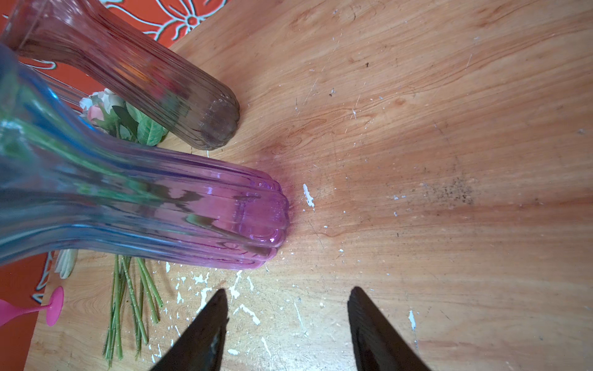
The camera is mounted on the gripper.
(1) how much distance between gripper fingers and the green stem at (153, 289)
Roughly is fine.
Solution: 33 cm from the fingertips.
(2) how much distance between gripper fingers and the vase at (73, 32)
Roughly is fine.
Solution: 26 cm from the fingertips.
